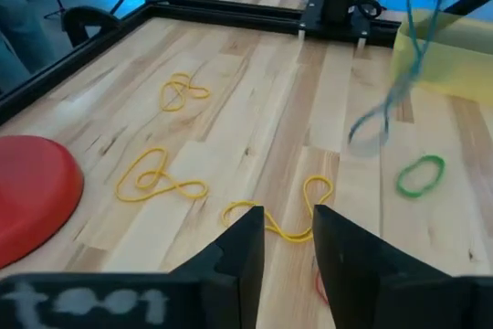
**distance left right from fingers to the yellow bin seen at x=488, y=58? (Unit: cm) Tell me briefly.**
27.6 centimetres to the right.

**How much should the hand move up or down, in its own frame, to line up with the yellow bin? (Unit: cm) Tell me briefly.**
About 5.8 centimetres up.

